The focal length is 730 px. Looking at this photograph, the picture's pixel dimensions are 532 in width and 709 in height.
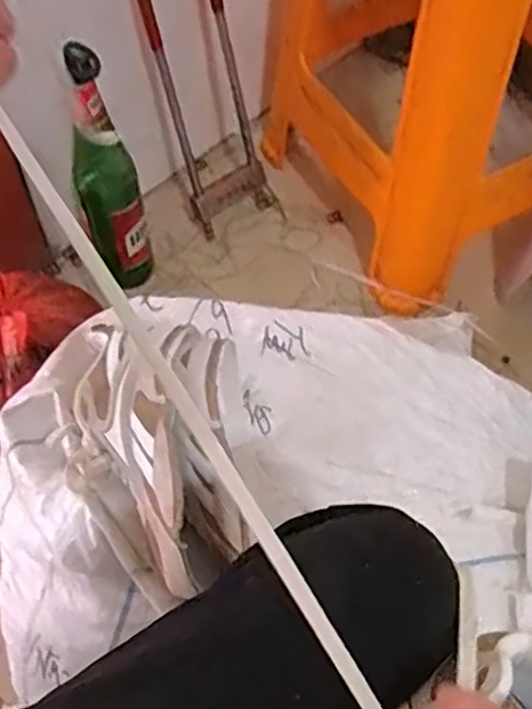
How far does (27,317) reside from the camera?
812mm

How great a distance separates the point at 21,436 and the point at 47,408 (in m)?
0.041

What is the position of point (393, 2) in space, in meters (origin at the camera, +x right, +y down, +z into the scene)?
(0.184, -0.479, 1.204)

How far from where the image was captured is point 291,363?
79.2cm

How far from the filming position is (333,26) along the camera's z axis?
121.2 centimetres

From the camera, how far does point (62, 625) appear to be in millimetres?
620

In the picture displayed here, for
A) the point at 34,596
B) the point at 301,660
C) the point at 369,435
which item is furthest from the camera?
the point at 369,435

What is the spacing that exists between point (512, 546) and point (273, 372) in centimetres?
30.7

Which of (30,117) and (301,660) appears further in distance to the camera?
(30,117)

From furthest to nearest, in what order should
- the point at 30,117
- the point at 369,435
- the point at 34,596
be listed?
the point at 30,117, the point at 369,435, the point at 34,596

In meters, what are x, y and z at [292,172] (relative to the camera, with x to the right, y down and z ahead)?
(0.040, -0.247, 1.168)

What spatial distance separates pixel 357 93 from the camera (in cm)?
130.7

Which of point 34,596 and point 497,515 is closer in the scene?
point 34,596

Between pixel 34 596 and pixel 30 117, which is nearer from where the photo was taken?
pixel 34 596

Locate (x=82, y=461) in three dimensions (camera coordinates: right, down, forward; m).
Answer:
(-0.165, 0.100, 0.657)

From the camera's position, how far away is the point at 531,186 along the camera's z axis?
0.920 meters

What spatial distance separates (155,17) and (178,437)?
0.616 metres

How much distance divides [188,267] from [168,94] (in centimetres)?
23.4

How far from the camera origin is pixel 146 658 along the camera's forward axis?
0.337 m

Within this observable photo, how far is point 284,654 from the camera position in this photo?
0.324 meters

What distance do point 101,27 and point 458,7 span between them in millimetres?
520

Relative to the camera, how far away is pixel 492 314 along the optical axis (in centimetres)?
96.6

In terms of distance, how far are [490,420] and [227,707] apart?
1.794 feet
